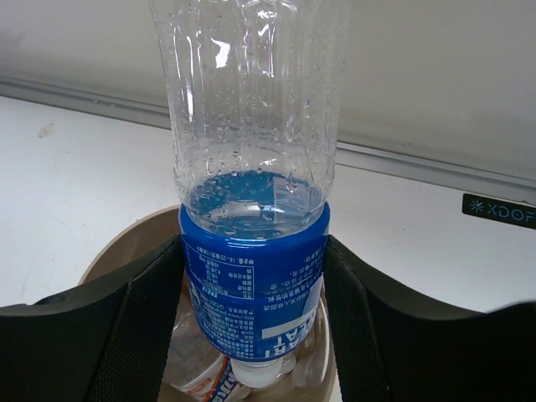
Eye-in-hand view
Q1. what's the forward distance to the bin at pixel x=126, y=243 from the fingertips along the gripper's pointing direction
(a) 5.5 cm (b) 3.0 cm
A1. (a)

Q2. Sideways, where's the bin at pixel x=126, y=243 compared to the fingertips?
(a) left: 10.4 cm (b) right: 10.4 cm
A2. (a)

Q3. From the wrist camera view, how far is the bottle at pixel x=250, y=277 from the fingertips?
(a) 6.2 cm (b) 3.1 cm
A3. (b)

